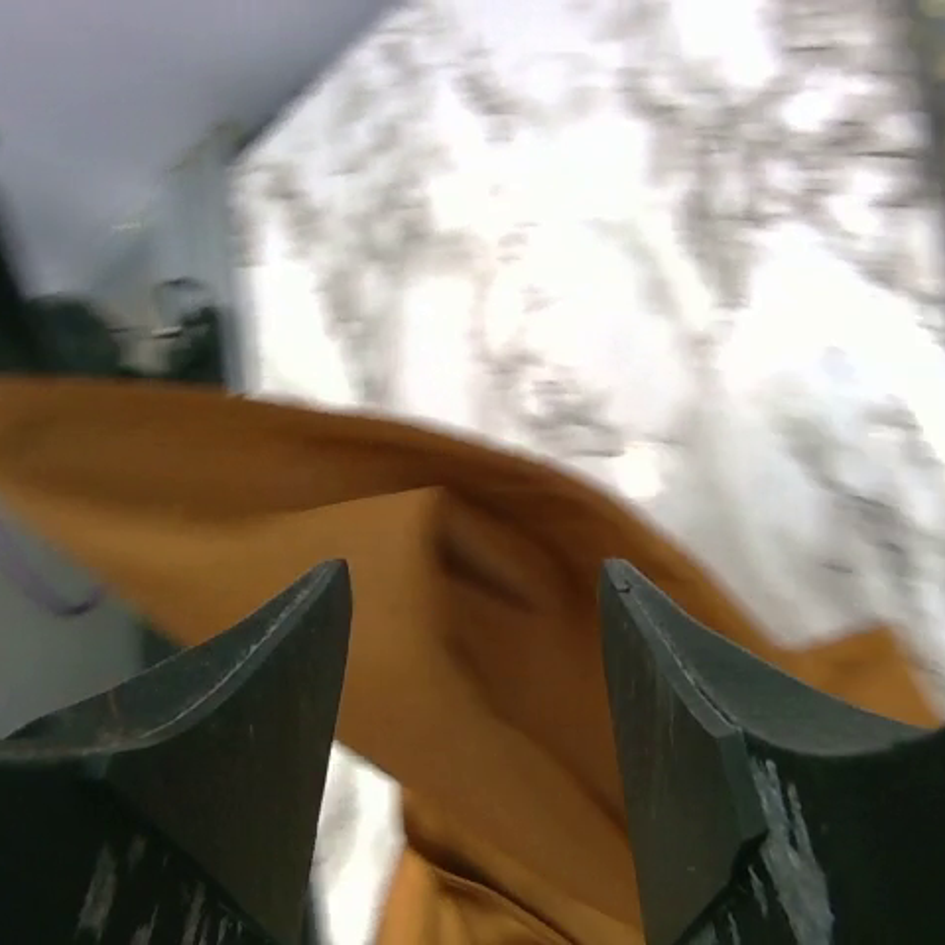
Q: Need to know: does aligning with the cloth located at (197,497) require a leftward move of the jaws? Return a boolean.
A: true
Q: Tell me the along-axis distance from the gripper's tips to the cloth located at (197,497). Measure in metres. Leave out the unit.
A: 0.039
